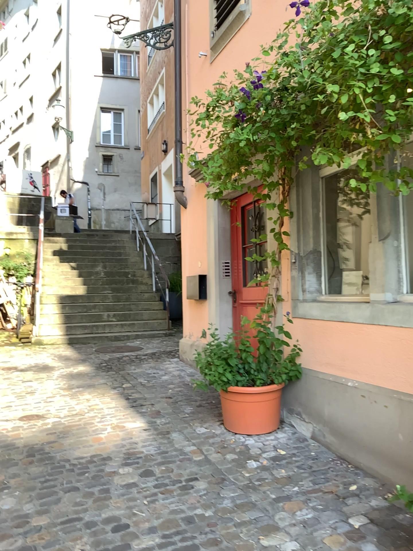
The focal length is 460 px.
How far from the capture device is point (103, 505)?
7.87 feet

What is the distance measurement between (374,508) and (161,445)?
1423 mm

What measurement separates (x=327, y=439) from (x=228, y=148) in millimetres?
2154

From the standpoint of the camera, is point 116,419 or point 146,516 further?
point 116,419

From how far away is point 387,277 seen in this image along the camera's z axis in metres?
2.71

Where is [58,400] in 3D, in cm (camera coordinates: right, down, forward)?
(-131, 111, 404)

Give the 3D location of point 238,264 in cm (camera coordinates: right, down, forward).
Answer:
(33, -10, 481)

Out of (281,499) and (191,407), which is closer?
(281,499)

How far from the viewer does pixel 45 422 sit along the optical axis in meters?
3.57

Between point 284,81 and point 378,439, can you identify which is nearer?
point 378,439

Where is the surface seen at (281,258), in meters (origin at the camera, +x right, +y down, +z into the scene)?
(0.58, -0.12, 3.59)

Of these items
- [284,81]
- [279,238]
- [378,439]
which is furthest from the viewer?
[279,238]

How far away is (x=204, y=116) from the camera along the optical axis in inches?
133

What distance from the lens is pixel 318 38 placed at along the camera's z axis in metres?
2.25

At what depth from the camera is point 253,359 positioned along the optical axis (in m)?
3.52

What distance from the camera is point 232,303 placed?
16.1 ft

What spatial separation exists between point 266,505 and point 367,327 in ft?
3.86

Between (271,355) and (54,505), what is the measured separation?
177cm

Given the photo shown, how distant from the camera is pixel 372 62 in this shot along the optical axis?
2.04 metres

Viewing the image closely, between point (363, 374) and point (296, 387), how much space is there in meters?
0.74

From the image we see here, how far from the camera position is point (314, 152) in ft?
8.02

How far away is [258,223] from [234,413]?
191cm

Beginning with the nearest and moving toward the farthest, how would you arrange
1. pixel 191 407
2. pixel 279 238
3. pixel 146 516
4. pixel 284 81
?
pixel 146 516, pixel 284 81, pixel 279 238, pixel 191 407
